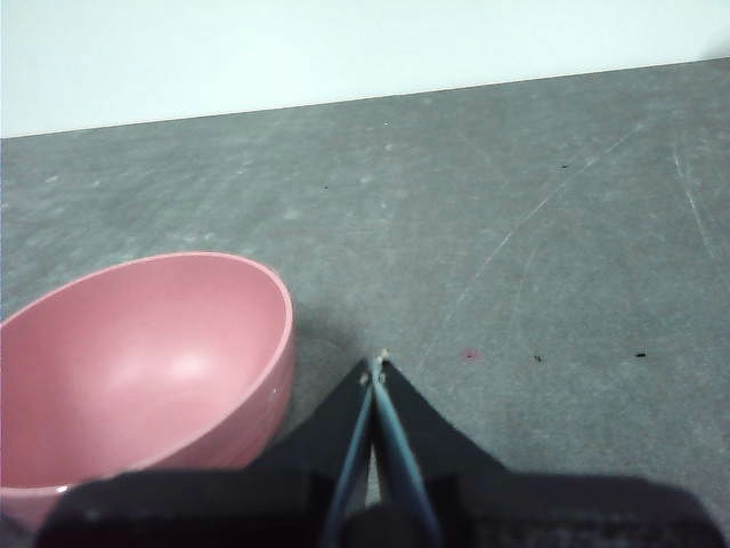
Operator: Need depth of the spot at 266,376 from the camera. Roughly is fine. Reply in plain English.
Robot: The range from the camera to the spot at 266,376 is 19 centimetres.
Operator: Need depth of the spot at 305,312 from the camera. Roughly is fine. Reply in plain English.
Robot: The range from the camera to the spot at 305,312 is 35 centimetres.
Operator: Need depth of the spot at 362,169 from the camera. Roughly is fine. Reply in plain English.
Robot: The range from the camera to the spot at 362,169 is 54 centimetres.
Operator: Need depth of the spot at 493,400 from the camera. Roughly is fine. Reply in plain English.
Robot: The range from the camera to the spot at 493,400 is 27 centimetres.
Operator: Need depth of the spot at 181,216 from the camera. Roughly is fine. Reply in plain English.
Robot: The range from the camera to the spot at 181,216 is 50 centimetres.
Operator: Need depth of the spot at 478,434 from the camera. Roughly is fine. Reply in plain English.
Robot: The range from the camera to the spot at 478,434 is 25 centimetres.
